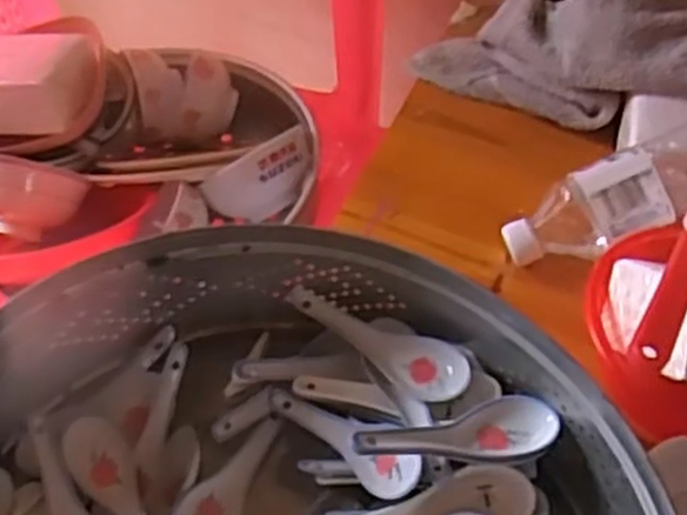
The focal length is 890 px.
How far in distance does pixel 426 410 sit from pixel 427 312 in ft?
0.213

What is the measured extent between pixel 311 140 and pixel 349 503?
383 millimetres

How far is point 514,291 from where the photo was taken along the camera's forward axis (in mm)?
652

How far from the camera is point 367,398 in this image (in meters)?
0.544

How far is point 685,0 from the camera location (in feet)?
2.202

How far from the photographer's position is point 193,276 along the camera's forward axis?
56.9 cm

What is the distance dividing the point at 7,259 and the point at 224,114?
0.813 feet

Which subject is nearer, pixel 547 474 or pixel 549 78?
pixel 547 474

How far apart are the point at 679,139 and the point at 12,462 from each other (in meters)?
0.493

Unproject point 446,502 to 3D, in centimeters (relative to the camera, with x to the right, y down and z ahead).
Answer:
(5.9, 14.2, 51.5)

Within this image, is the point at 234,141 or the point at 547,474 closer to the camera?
the point at 547,474

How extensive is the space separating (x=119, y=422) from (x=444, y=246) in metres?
0.273

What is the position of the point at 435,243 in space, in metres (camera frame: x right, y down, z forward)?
(0.070, -0.010, 0.676)

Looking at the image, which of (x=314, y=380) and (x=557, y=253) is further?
(x=557, y=253)

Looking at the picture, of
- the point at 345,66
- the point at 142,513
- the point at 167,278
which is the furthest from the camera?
the point at 345,66

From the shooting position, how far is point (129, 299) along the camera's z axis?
0.550 metres

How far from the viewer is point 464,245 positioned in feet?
2.199

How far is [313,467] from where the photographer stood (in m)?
0.535

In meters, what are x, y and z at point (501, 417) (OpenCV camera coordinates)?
(0.092, 0.093, 0.519)

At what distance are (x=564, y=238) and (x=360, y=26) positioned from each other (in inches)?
13.03

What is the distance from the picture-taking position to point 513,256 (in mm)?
654

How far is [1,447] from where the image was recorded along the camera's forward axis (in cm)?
53.9

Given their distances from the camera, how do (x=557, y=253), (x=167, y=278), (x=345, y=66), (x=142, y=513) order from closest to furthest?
(x=142, y=513) → (x=167, y=278) → (x=557, y=253) → (x=345, y=66)
